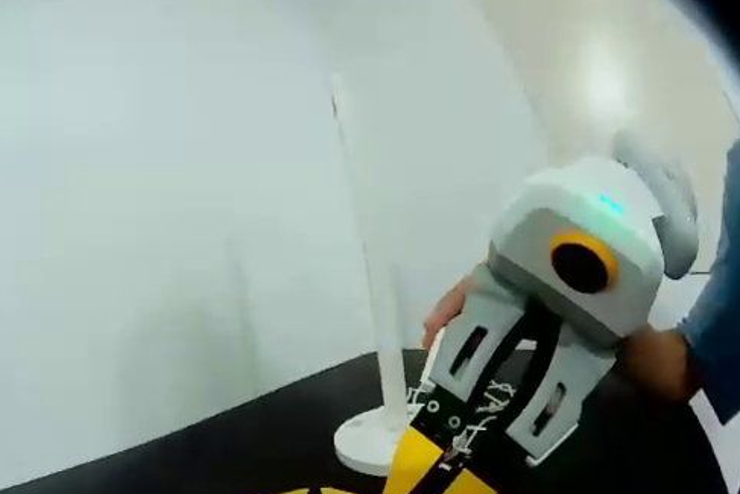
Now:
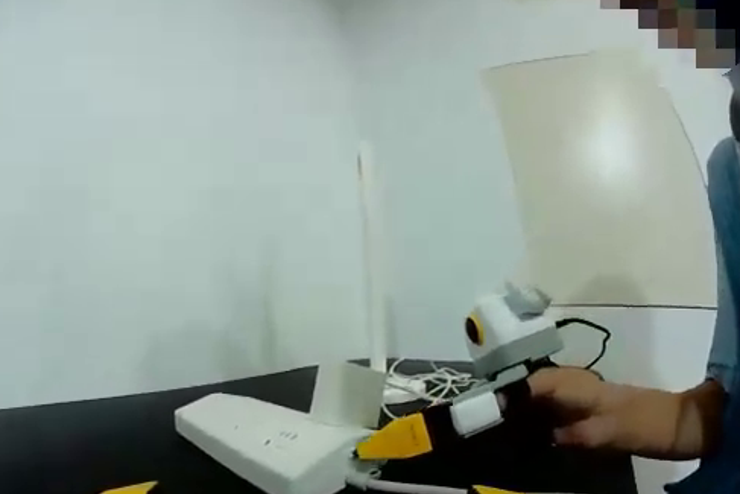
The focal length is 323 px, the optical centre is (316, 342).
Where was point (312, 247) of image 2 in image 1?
[293, 224]
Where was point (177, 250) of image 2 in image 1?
[112, 265]
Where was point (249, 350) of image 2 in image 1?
[229, 371]
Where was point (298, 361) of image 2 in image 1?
[294, 370]
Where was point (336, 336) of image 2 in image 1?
[339, 330]
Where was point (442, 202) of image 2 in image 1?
[449, 150]
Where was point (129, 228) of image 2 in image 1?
[49, 253]
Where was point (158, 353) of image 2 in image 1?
[113, 400]
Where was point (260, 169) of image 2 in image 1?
[211, 140]
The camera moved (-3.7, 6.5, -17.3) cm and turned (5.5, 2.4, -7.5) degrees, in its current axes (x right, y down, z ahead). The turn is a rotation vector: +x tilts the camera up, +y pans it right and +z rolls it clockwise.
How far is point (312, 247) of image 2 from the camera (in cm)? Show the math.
In image 1: (293, 224)
Lens distortion: small
Without the rotation = (293, 224) rotated by (-5.5, -2.4, 7.5) degrees = (293, 255)
Parallax in x = 293 − 312 = -19 px
Pixels from centre = 293 − 316 = -23 px
Depth = (focal length × move right − pixels from centre × move ahead) / parallax = (323 × (-3.7) − (-23) × (-17.3)) / (-19) = (-1195.1 − 397.9) / (-19) = -1593 / (-19) = 83.8 cm
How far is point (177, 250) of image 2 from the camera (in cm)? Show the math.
In image 1: (112, 265)
Lens distortion: too large to triangulate
Depth by eye ≈ 58.8 cm
